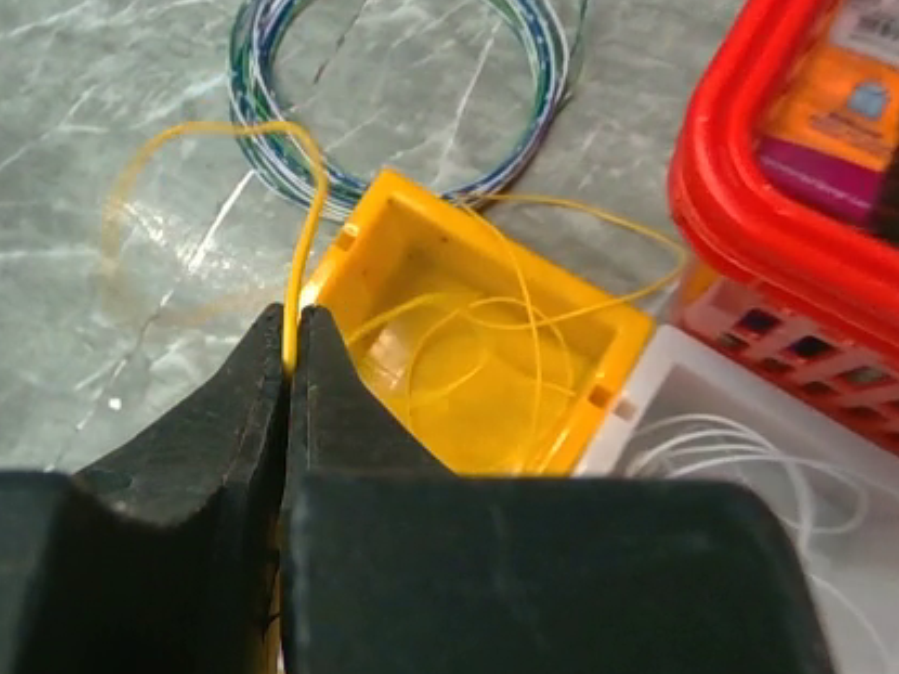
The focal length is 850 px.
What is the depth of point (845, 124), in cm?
21.9
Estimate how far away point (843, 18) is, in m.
0.237
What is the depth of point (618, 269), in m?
0.393
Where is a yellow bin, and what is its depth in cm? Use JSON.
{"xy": [404, 278], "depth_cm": 40.4}
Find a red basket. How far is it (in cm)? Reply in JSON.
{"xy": [865, 332], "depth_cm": 15.6}
